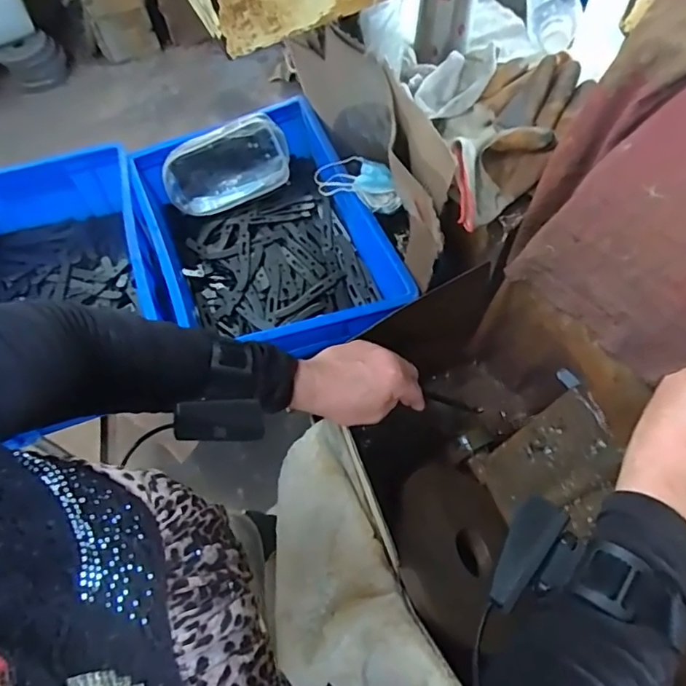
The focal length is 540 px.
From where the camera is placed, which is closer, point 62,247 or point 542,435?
point 542,435

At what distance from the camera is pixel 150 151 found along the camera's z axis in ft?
2.79

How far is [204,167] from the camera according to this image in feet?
2.77

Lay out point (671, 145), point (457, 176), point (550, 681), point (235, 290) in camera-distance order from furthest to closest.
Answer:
point (235, 290)
point (457, 176)
point (671, 145)
point (550, 681)

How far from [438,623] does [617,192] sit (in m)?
0.40

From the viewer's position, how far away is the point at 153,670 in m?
0.25

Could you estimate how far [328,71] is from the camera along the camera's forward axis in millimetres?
1935

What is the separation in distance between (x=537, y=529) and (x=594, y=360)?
0.22m

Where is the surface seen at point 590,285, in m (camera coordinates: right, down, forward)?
(0.214, -0.049, 0.467)

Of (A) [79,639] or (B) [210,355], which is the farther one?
(B) [210,355]

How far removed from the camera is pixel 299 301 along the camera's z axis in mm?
789

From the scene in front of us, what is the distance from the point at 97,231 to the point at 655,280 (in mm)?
812

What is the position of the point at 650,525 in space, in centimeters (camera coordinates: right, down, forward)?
(16.6, 9.9, 29.2)

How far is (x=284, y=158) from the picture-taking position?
0.86 meters

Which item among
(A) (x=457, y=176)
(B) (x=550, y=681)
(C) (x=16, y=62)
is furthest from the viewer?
(C) (x=16, y=62)

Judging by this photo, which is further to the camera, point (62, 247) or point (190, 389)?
point (62, 247)

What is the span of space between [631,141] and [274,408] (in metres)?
0.37

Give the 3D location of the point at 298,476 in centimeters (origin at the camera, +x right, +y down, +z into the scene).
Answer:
(-5.2, 15.8, 64.0)

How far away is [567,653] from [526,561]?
6.3cm

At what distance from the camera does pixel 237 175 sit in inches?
33.60

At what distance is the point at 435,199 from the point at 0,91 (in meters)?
2.06

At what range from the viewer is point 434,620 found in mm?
482

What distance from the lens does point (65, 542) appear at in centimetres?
25.3
